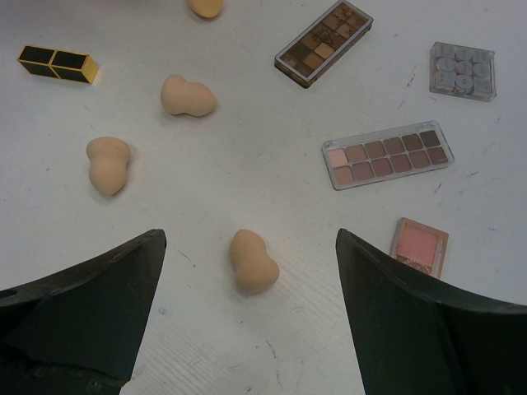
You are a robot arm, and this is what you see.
Operator: If a spotlight sweeping sideways lit the brown palette located at (333, 33) first and then the small glitter palette located at (462, 70), which way was it moving, left or right? Format: JSON
Robot: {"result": "right"}
Operator: If I drag the brown palette located at (333, 33) straight away from the small glitter palette located at (462, 70), which way does it move in the image, right or left? Format: JSON
Robot: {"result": "left"}
Operator: Would the centre of the photo get closer to the pink palette located at (420, 244) if the pink palette located at (420, 244) were nudged slightly rightward? Format: JSON
Robot: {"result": "no"}
Operator: Would the pink palette located at (420, 244) have to move leftward in the picture to reach its centre? Format: JSON
Robot: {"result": "yes"}
